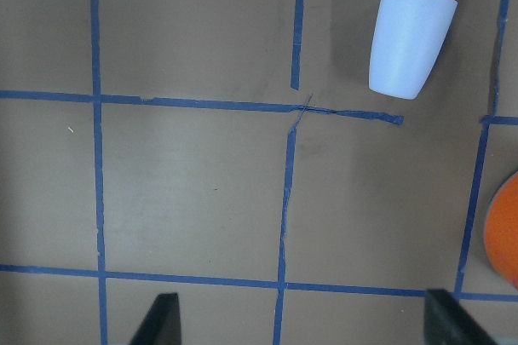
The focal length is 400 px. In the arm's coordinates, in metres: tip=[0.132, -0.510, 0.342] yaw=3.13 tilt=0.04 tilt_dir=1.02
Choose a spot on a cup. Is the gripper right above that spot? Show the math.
Cup: pixel (415, 17)
Going straight down, the gripper lands at: (286, 166)
Offset right in the image ~ 0.130 m
Offset up in the image ~ 0.162 m
Image right, in the arm's axes = (cos(yaw), sin(yaw)) = (cos(3.13), sin(3.13)) = (-1.000, 0.012)
Image up, in the arm's axes = (-sin(yaw), cos(yaw)) = (-0.012, -1.000)
Move = offset right * image right + offset up * image up = 0.130 * (-1.000, 0.012) + 0.162 * (-0.012, -1.000) = (-0.132, -0.160) m
Goal = tip + move = (0.132, -0.510) + (-0.132, -0.160) = (0.000, -0.670) m
Length of the move = sqrt((-0.132)**2 + (-0.160)**2) = 0.207 m
Lined up (within 0.02 m)? 0.207 >= 0.02, so no
